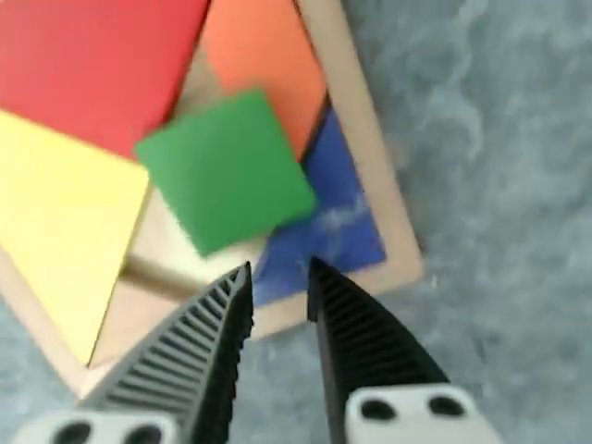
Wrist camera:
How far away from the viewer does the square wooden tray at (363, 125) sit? 11.4 cm
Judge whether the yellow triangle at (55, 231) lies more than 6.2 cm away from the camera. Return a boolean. true
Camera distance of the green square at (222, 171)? 10.7 cm
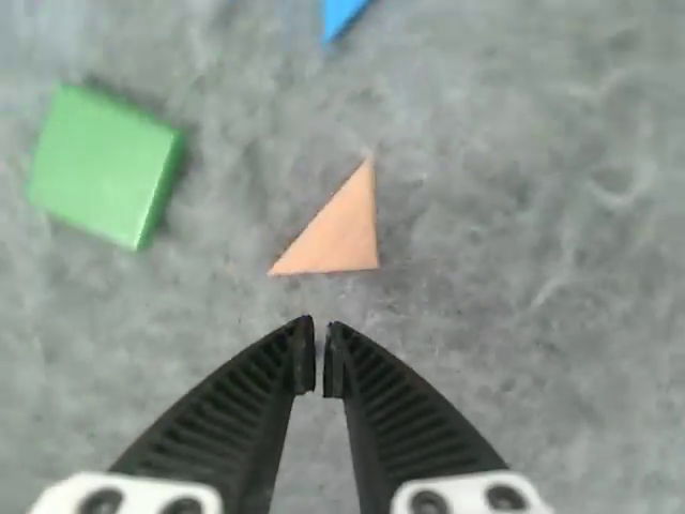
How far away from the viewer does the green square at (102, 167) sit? 13.4 cm
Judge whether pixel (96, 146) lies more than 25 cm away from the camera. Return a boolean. false
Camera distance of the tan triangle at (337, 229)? 15.6 cm
